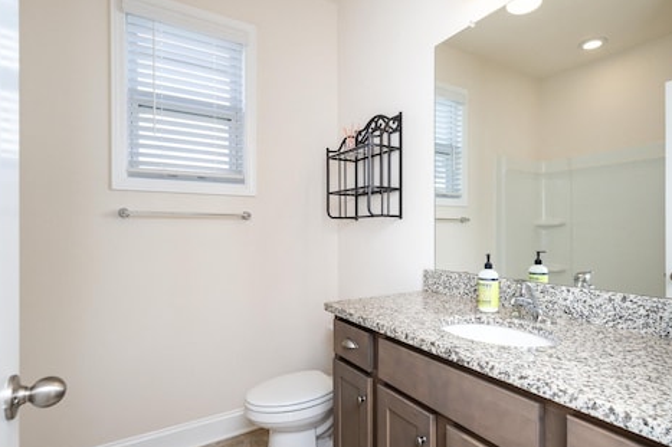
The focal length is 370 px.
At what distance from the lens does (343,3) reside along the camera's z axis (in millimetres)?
2467

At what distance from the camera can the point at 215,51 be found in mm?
2185

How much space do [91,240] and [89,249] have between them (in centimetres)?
4

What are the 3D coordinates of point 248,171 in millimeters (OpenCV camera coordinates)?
(-500, -303, 2239)

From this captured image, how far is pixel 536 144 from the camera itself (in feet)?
4.37

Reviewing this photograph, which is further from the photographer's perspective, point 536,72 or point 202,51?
point 202,51

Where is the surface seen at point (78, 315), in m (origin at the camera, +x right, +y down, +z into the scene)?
(-1.20, 0.44, 1.87)

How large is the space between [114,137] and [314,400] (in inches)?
63.1

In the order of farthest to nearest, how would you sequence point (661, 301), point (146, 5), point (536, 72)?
point (146, 5), point (536, 72), point (661, 301)

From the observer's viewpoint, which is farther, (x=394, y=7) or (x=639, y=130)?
(x=394, y=7)

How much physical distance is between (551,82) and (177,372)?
2.24 meters

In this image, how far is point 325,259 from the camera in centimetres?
250

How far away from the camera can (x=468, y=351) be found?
893 millimetres

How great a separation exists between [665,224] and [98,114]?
92.2 inches

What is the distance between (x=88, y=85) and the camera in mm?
1899

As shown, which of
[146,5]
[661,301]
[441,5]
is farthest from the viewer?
[146,5]

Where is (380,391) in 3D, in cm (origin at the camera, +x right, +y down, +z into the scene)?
(15, 55, 121)

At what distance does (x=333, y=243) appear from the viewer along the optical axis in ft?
8.30

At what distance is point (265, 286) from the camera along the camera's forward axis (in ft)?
7.57

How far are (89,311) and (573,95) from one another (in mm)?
2276

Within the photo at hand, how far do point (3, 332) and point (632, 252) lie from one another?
57.2 inches

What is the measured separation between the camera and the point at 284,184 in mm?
2357

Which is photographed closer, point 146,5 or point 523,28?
point 523,28
